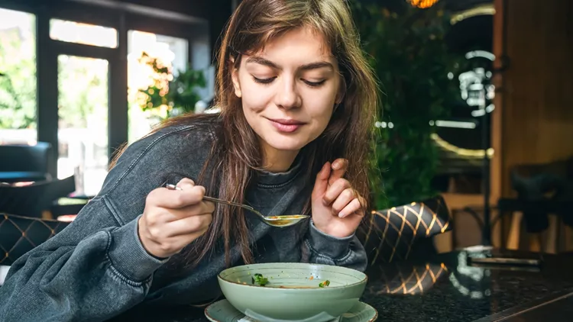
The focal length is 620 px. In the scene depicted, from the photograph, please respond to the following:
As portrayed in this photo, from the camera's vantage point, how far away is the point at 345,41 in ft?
3.64

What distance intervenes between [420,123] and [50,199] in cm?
175

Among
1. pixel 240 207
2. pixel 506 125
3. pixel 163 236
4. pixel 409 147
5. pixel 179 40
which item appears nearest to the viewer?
pixel 163 236

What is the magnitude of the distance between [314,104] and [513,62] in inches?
157

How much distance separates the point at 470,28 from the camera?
4887 mm

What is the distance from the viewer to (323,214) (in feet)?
3.79

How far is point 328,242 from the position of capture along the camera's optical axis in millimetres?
1144

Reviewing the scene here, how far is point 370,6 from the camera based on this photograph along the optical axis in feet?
10.5

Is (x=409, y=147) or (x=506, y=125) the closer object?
(x=409, y=147)

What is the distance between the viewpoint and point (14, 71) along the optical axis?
596 cm

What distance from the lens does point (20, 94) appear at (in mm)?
6039

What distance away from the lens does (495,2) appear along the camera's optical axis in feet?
15.5

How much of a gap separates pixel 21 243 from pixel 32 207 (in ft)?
4.69

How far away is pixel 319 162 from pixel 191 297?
38cm

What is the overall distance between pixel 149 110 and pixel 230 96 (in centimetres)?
327

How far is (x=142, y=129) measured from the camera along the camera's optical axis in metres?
7.15

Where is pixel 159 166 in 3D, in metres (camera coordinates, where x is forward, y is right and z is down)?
(1.01, -0.21, 0.01)

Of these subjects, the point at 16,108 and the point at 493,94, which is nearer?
the point at 493,94

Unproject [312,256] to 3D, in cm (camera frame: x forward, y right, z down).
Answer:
(118, 5, 18)

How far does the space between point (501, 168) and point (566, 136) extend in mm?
539

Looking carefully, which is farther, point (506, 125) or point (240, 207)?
point (506, 125)

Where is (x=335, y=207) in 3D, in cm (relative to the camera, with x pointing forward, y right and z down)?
(108, 8, 8)

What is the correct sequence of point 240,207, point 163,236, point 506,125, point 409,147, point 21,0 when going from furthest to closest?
point 21,0 > point 506,125 > point 409,147 > point 240,207 > point 163,236
